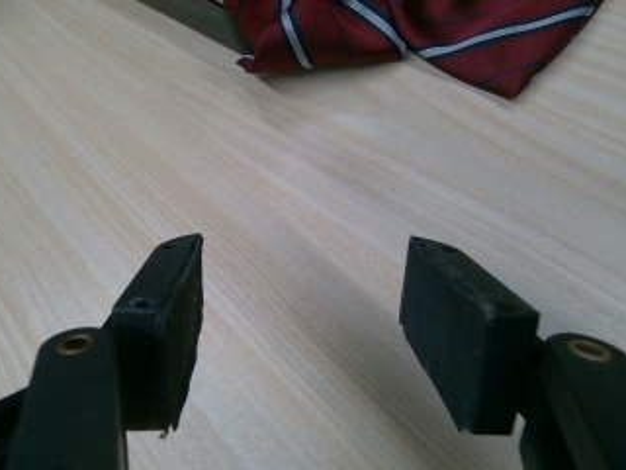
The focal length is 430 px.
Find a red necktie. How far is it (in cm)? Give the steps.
Position in the image: (417, 30)
Edge pixels: (249, 49), (562, 49)
Size in pixels = 562 - 249 = 313 px
Actual size ~ 11.9 cm
Distance from the camera = focal length * actual size / size in pixels = 430 * 11.9 / 313 = 16.3 cm
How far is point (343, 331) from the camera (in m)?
0.147
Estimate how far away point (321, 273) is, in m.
0.157
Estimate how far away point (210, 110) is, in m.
0.203
